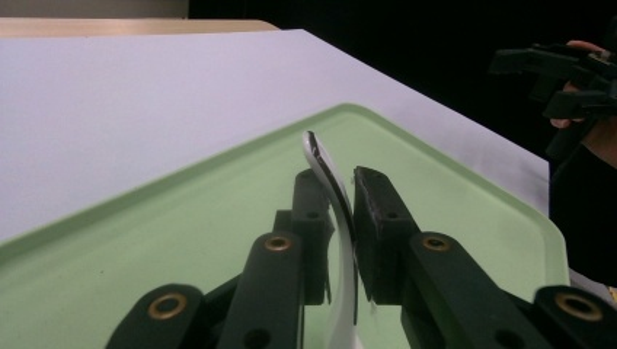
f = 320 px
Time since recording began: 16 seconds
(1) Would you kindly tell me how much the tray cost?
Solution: I'm sorry, but the tray's price can't be told from the photo.
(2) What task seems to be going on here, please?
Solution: Picking up or placing a utensil
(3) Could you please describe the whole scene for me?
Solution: A black gripper holds a slim, curved white utensil that looks like a spoon above a pale green tray. The tray rests on a white surface, and the background is mostly dark. At the right edge, part of a hand can be seen next to another black device.
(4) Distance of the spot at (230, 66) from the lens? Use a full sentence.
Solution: Along the camera's viewing axis, the spot at (230, 66) is 0.391 m out.
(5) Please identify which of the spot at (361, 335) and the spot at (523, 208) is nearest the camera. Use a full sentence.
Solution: Of the spot at (361, 335) and the spot at (523, 208), the one in front from the camera's view is the spot at (361, 335).
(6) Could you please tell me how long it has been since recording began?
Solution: It has been 16 seconds since recording began.
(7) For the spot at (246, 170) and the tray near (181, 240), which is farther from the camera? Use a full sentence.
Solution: Of the spot at (246, 170) and the tray near (181, 240), the one farther from the camera is the spot at (246, 170).
